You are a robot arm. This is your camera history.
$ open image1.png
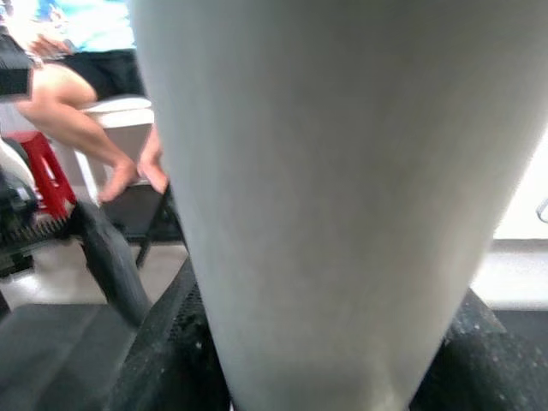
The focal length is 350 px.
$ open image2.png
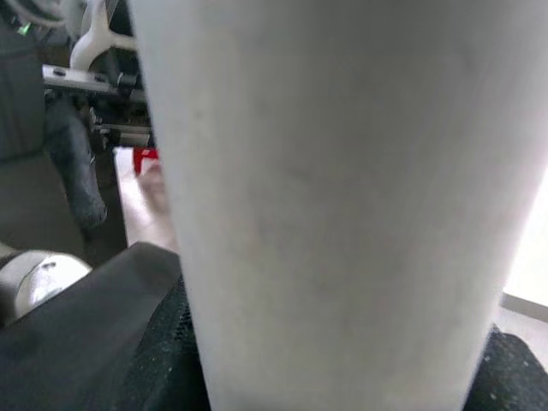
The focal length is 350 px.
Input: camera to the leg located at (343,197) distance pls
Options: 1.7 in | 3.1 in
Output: 1.7 in
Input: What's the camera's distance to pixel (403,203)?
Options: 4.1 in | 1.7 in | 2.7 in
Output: 1.7 in
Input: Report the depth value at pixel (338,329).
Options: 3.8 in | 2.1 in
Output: 2.1 in
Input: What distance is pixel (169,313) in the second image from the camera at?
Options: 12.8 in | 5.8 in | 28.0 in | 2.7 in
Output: 2.7 in
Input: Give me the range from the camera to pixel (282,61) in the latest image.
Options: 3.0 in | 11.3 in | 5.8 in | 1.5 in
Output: 1.5 in
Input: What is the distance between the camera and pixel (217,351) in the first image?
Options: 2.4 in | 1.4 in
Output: 2.4 in
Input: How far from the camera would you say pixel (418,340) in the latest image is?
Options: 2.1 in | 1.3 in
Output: 2.1 in
